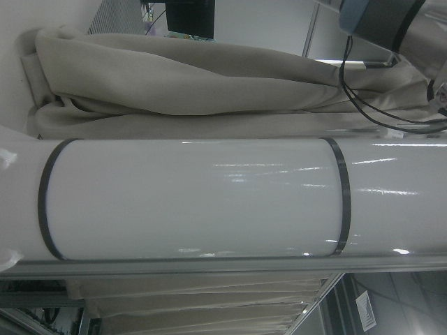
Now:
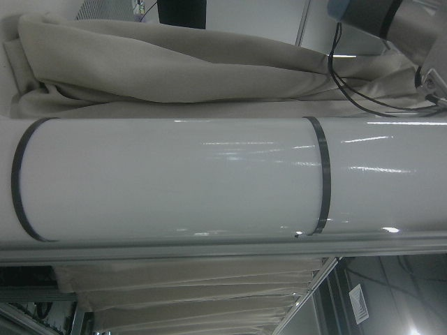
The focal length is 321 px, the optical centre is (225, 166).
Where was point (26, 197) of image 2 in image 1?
[52, 218]
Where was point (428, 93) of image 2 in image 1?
[440, 106]
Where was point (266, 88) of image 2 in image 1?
[277, 100]
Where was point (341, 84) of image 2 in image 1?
[353, 96]
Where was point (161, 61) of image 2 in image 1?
[175, 75]
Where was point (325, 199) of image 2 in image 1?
[344, 221]
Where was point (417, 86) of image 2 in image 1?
[429, 100]
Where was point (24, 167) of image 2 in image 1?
[49, 189]
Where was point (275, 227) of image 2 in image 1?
[294, 248]
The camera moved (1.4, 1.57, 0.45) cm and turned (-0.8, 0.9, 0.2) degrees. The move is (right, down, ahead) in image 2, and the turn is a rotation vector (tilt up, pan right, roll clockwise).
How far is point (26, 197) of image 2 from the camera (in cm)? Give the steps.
Same point in image 1: (52, 218)
Lens distortion: small
Without the rotation = (52, 218) rotated by (0.8, -0.9, -0.2) degrees = (46, 214)
Parallax in x = 46 - 26 = 20 px
Pixels from centre = 46 - 225 = -179 px
Depth = (focal length * move right - pixels from centre * move ahead) / parallax = (321 * 1.4 - (-179) * 0.45) / 20 = (449.4 - (-80.55)) / 20 = 529.95 / 20 = 26.5 cm
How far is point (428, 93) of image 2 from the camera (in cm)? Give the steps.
Same point in image 1: (440, 106)
Lens distortion: small
Without the rotation = (440, 106) rotated by (0.8, -0.9, -0.2) degrees = (433, 101)
Parallax in y = 101 - 93 = 8 px, too small to triangulate
Depth by eye ~ 59.1 cm
